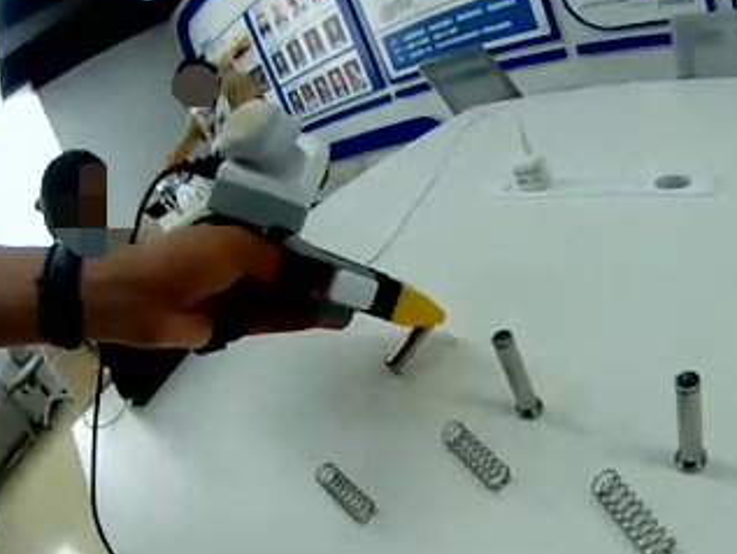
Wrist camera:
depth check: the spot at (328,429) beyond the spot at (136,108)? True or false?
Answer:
False.
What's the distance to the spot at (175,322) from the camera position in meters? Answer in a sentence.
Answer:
The range from the camera to the spot at (175,322) is 0.272 meters.
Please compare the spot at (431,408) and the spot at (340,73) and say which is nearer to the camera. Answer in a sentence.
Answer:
Looking at the spot at (431,408) and the spot at (340,73), what sits nearer the lens is the spot at (431,408).
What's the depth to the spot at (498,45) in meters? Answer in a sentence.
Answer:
The distance between the lens and the spot at (498,45) is 2.293 meters.
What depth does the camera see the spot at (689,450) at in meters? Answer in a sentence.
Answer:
Along the camera's viewing axis, the spot at (689,450) is 0.177 meters out.
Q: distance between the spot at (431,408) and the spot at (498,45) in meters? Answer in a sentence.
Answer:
The estimated distance from the spot at (498,45) to the spot at (431,408) is 2.437 meters.
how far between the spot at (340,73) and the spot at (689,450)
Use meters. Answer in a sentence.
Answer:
The distance of the spot at (340,73) from the spot at (689,450) is about 3.378 meters.
